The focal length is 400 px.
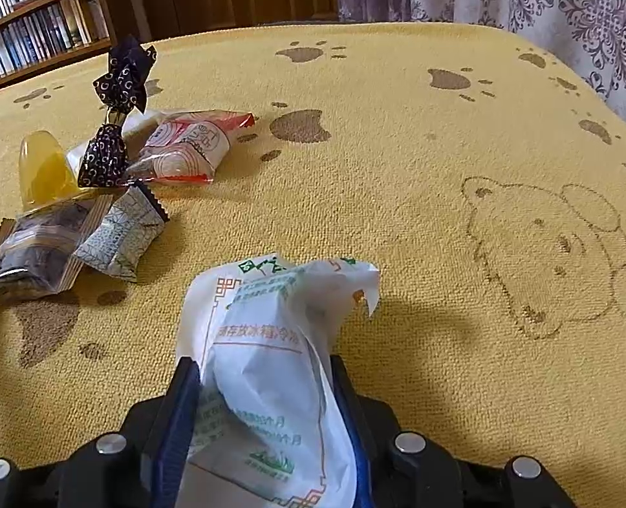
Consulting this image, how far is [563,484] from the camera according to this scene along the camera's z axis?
0.314 feet

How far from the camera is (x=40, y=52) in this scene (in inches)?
47.08

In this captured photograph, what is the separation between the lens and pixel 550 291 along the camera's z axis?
148 millimetres

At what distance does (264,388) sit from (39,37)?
5.781ft

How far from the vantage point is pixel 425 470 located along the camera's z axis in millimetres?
67

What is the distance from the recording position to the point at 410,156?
213 mm

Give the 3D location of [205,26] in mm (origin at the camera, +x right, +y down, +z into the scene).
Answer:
(-408, -939, 1400)

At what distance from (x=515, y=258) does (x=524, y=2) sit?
493 mm

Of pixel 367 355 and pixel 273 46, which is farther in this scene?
pixel 273 46

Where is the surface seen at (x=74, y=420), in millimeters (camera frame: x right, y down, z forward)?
(-85, 61, 117)

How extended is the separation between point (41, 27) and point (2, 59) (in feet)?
0.867

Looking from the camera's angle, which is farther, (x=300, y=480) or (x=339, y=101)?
(x=339, y=101)

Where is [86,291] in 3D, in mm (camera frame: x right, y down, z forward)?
(-101, 17, 157)

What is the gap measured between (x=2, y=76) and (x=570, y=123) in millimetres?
1923

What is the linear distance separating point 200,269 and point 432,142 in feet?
0.497

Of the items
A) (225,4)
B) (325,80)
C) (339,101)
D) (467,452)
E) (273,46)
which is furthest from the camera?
(225,4)

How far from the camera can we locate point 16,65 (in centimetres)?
120.5

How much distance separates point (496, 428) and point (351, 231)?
0.102m

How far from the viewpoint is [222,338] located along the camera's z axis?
101mm

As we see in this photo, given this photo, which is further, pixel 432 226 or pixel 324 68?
pixel 324 68

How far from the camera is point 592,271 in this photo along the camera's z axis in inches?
6.06

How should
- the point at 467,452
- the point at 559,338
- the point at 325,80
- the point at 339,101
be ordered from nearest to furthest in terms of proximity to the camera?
the point at 467,452 → the point at 559,338 → the point at 339,101 → the point at 325,80

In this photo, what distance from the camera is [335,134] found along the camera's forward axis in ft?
0.758
